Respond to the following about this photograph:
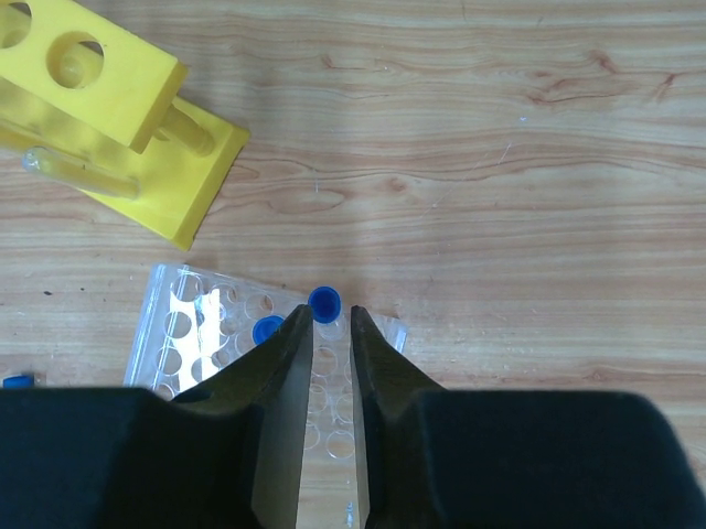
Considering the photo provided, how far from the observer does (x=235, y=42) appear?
0.252 meters

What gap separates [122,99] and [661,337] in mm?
298

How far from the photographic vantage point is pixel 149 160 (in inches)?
9.33

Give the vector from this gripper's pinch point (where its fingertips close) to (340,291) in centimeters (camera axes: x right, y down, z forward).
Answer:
(0.1, -0.2, 9.9)

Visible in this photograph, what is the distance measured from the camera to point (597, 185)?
24.7 cm

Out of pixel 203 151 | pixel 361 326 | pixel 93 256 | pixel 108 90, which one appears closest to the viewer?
pixel 361 326

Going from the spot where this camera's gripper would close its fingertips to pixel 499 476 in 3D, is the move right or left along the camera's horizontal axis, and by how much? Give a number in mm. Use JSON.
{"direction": "right", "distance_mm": 17}

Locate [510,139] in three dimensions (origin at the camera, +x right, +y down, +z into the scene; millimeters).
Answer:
(93, -71, 249)

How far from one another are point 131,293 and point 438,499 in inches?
10.06

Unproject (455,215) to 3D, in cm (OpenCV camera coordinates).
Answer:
(6.1, -2.7, 24.8)

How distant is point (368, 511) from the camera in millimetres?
73

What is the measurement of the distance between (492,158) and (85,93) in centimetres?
20.3

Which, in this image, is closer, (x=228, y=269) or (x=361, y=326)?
(x=361, y=326)

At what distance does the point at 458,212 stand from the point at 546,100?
0.274 ft

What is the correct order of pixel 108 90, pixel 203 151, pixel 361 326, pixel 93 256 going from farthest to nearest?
pixel 93 256 → pixel 203 151 → pixel 108 90 → pixel 361 326

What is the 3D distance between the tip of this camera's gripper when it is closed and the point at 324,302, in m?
0.015

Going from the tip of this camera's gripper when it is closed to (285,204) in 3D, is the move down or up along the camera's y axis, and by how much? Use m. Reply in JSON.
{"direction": "up", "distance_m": 0.053}

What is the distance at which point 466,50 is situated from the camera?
250 millimetres

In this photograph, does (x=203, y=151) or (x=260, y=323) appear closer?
(x=260, y=323)

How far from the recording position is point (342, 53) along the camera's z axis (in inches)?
9.88

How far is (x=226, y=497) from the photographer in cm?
5.9

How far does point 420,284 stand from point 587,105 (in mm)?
143

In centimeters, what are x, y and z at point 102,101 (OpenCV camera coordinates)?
(-9.3, -6.0, 15.9)

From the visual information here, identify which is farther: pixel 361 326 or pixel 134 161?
pixel 134 161

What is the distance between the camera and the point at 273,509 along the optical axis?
8.0 cm

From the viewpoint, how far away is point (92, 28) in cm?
15.9

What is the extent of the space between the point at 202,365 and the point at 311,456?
0.269ft
